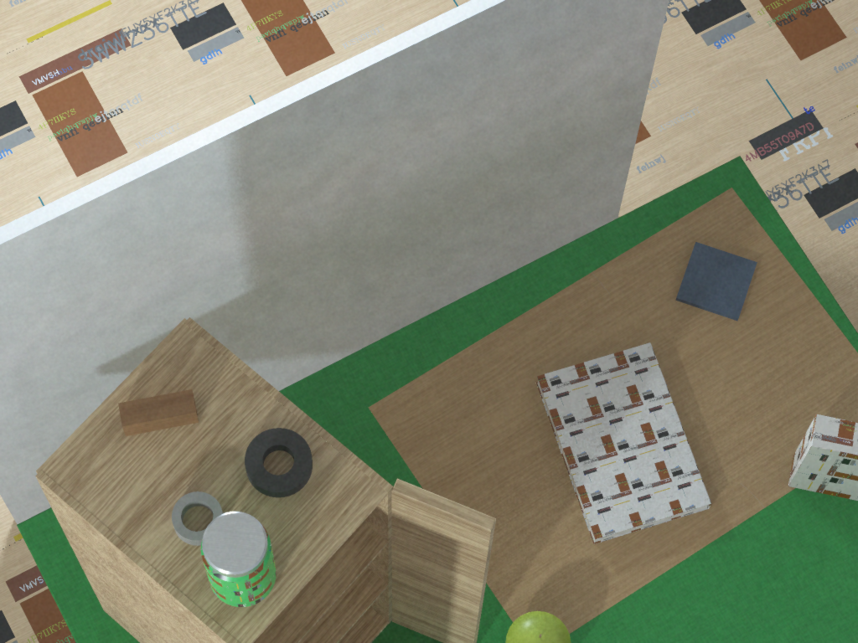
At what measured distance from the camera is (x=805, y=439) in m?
2.763

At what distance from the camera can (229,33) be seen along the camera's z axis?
3847 millimetres

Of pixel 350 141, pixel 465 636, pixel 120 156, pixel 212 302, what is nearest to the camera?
pixel 465 636

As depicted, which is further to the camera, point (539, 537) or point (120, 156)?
point (120, 156)

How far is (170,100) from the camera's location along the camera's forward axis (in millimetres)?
3798

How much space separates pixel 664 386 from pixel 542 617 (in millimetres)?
359

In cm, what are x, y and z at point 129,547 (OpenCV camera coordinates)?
(-30.0, 22.6, 221.7)

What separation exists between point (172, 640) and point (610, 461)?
2.117 ft

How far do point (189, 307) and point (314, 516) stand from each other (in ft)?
2.991

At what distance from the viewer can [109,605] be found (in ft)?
8.812

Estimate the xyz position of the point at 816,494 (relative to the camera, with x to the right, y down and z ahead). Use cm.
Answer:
(49.7, 22.2, 284.4)

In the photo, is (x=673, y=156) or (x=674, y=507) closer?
(x=674, y=507)

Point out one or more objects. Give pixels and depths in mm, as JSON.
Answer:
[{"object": "book", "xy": [622, 443], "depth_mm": 2840}, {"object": "tile", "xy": [716, 281], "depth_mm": 2939}]

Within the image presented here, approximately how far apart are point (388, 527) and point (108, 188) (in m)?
0.585

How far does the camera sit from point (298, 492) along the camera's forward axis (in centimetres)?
224.0

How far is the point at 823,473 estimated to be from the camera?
9.095 ft

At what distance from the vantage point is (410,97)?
9.381 ft

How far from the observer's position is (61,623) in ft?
11.376
